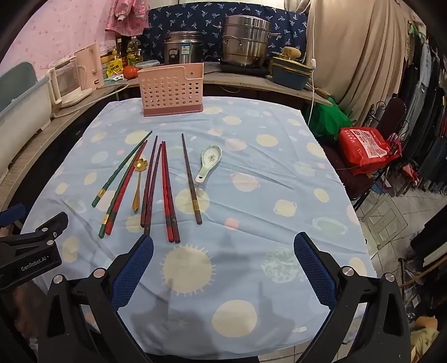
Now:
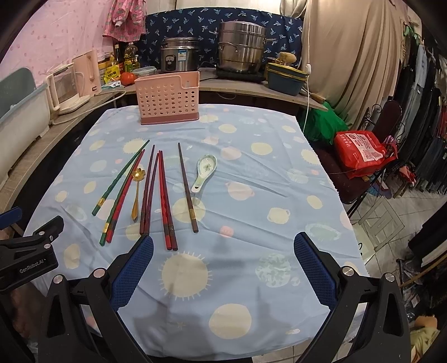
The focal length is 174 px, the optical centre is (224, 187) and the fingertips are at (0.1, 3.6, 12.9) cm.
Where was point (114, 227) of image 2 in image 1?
[114, 219]
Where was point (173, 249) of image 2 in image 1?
[176, 241]
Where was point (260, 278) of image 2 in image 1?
[266, 273]
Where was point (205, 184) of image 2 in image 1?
[209, 175]
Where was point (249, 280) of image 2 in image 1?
[254, 275]
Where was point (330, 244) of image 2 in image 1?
[337, 238]
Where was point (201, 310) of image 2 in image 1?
[204, 306]
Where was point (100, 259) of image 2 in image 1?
[100, 254]
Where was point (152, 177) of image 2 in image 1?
[155, 168]
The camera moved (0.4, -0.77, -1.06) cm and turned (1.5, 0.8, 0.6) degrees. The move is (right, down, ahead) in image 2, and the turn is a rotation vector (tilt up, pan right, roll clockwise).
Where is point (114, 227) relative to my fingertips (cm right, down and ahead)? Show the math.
In image 1: (114, 219)
Lens distortion: too large to triangulate
Estimated depth ≈ 23.2 cm
Right of the camera ≈ -17.7 cm
Down from the camera ≈ 6.5 cm
Offset = (right, down, depth) - fingertips = (-17.7, 6.5, 23.2) - (0.1, 3.6, 12.9) = (-17.8, 2.9, 10.3) cm
Between the fingers? no
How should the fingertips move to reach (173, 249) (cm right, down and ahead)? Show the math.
In image 1: (176, 241)
Lens distortion: small
Without the rotation = (176, 241) rotated by (-1.5, -0.8, -0.6) degrees = (174, 247)
Disparity in y = 247 - 249 = -2 px, too small to triangulate
Estimated depth ≈ 22.2 cm
Right of the camera ≈ -7.0 cm
Down from the camera ≈ 8.5 cm
Offset = (right, down, depth) - fingertips = (-7.0, 8.5, 22.2) - (0.1, 3.6, 12.9) = (-7.1, 4.9, 9.3) cm
Between the fingers? no
